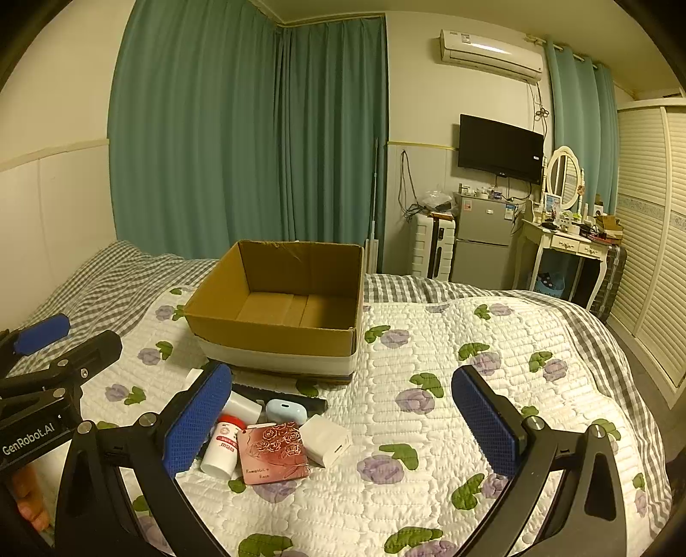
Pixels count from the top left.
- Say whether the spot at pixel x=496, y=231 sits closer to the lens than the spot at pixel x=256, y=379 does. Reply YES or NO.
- NO
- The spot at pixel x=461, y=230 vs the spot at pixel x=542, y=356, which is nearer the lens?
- The spot at pixel x=542, y=356
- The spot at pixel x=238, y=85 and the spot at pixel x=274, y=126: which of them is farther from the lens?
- The spot at pixel x=274, y=126
